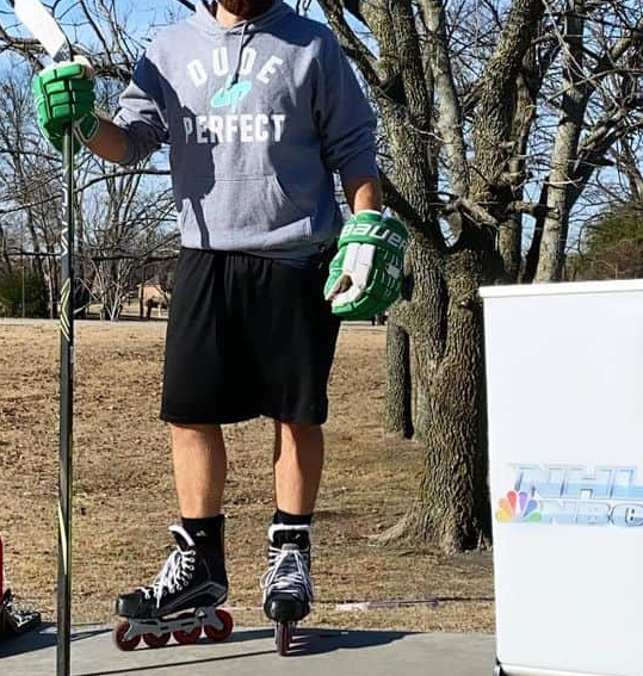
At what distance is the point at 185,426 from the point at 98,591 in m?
6.02

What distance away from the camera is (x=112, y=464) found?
706 inches

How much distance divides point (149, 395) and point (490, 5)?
12810 millimetres

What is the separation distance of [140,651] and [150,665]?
7.6 inches

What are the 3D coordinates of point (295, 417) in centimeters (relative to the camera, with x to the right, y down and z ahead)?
(-8, 23, 438)

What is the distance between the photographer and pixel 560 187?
32.3ft

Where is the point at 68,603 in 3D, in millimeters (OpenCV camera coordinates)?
(-678, 710, 4020)

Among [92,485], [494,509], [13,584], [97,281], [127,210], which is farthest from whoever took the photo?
[97,281]

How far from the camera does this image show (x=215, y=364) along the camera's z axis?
441cm

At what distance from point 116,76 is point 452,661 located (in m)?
6.42

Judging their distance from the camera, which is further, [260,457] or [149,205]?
[260,457]

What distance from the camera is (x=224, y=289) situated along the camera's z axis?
4.40 m

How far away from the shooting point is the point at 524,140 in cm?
1028

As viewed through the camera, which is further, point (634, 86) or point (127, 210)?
point (127, 210)

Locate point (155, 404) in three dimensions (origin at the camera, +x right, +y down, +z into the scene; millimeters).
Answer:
(-2456, 986, 22045)

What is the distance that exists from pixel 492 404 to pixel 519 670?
72cm

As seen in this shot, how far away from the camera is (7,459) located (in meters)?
18.1

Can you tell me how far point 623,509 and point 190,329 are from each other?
1343 millimetres

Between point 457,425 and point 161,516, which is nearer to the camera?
point 457,425

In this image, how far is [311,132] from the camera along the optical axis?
4.45 m

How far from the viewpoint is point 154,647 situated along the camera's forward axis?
4551 mm

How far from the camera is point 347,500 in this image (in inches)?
606

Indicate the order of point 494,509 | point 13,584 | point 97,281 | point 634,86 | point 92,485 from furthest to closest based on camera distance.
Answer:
point 97,281 → point 92,485 → point 13,584 → point 634,86 → point 494,509
